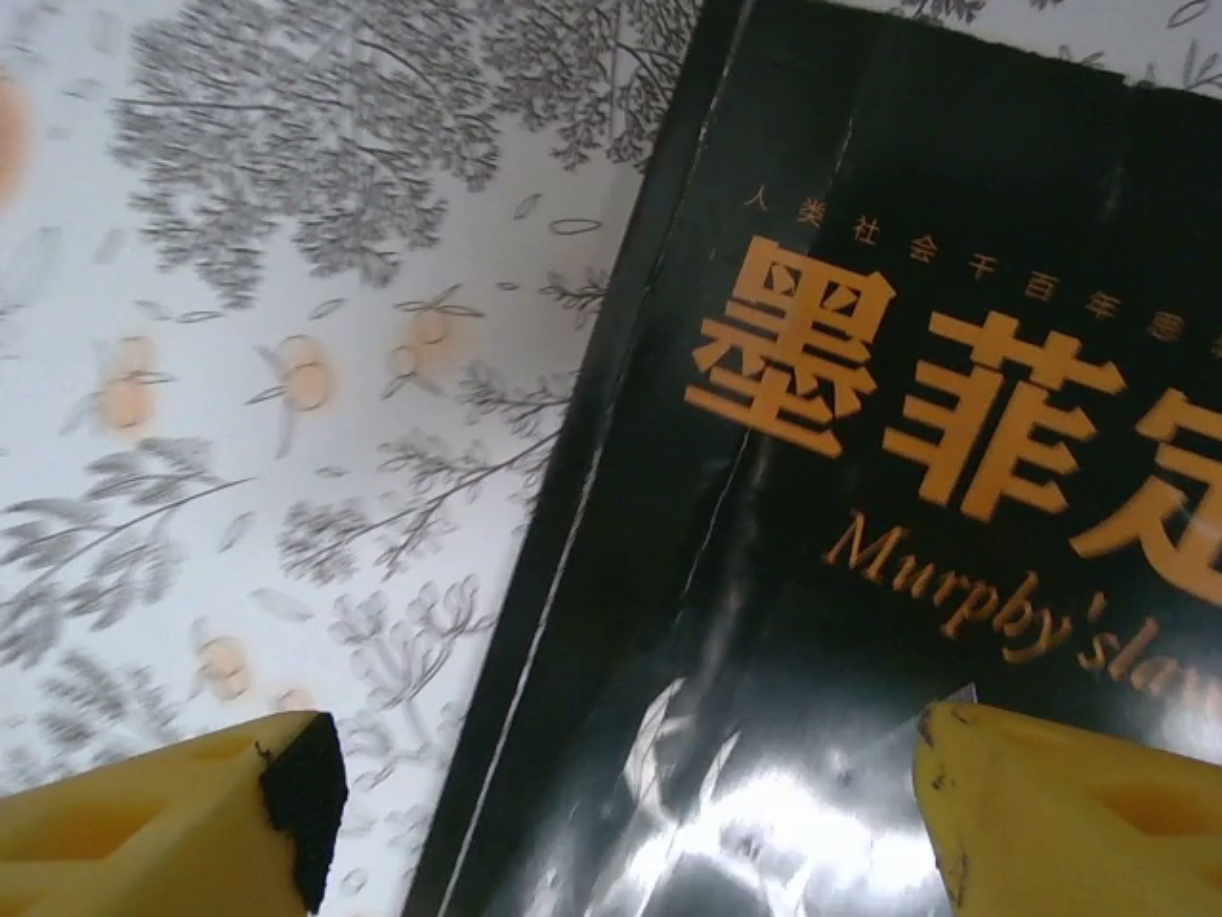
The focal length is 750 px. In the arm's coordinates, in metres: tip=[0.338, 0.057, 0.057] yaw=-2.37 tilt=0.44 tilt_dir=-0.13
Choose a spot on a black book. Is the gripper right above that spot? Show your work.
Black book: pixel (862, 478)
Going straight down, the gripper lands at: (674, 658)
Offset right in the image ≈ 0.029 m
Offset up in the image ≈ 0.030 m
Image right, in the arm's axes = (cos(yaw), sin(yaw)) = (cos(-2.37), sin(-2.37)) = (-0.717, -0.697)
Image up, in the arm's axes = (-sin(yaw), cos(yaw)) = (0.697, -0.717)
Move = offset right × image right + offset up × image up = 0.029 × (-0.717, -0.697) + 0.030 × (0.697, -0.717) = (0.000, -0.042) m
Goal = tip + move = (0.338, 0.057) + (0.000, -0.042) = (0.338, 0.015) m
Distance to move = √(0.000² + (-0.042)²) = 0.042 m
Lined up (within 0.02 m)? 0.042 ≥ 0.02, so no
